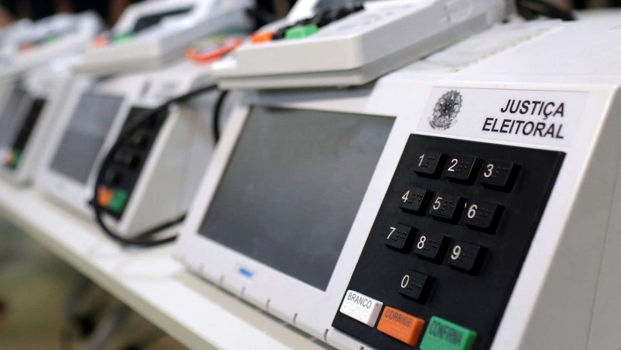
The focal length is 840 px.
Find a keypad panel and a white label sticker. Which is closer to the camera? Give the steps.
Keypad panel: at (129, 160), depth ≈ 90.9 cm
White label sticker: at (505, 114), depth ≈ 56.2 cm
Comparison: 56.2 < 90.9
Answer: white label sticker
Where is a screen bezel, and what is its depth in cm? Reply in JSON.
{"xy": [265, 275], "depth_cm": 67.2}
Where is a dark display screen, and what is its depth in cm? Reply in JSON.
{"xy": [295, 187], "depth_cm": 69.1}
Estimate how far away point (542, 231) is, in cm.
52.1
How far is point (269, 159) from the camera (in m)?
0.730
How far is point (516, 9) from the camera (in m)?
0.800
